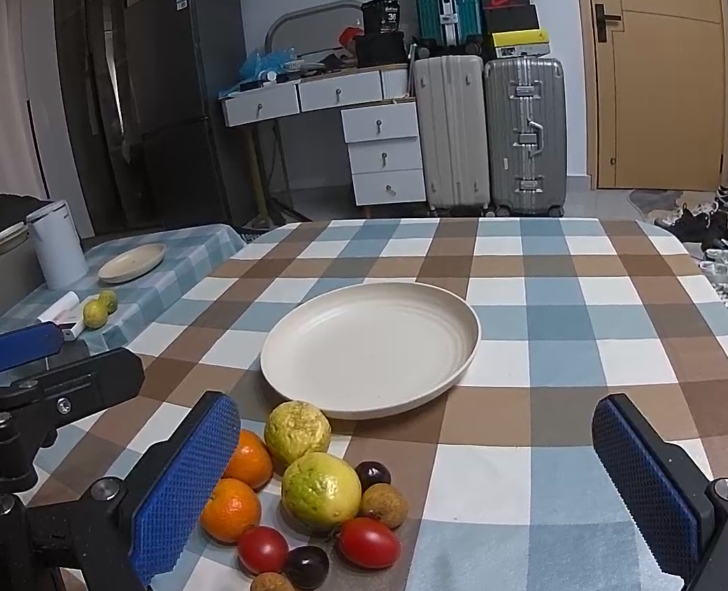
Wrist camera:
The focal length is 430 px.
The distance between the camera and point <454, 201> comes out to 7.3 ft.
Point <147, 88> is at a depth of 7.0 ft.
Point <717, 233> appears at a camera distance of 5.1 ft.
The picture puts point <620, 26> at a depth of 6.5 ft.
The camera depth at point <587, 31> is 6.7 ft.
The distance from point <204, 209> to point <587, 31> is 8.6 ft.
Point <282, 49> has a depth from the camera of 7.7 ft.
